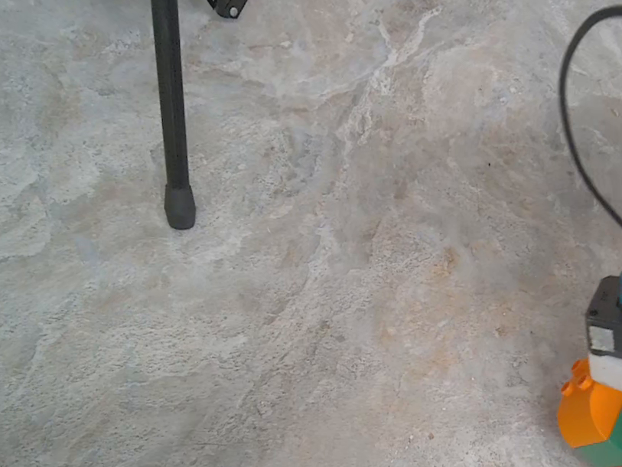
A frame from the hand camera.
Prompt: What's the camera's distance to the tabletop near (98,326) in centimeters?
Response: The camera is 31.9 centimetres from the tabletop near (98,326).

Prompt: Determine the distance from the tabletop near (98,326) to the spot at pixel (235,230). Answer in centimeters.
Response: About 9.5 centimetres, straight-line.

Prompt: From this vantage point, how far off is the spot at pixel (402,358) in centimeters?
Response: Somewhere near 30.6 centimetres.

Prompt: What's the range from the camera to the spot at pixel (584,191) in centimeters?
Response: 37.6 centimetres.

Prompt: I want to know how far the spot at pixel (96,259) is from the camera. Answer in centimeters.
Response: 34.1 centimetres from the camera.

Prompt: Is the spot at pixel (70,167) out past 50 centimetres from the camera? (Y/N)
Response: N

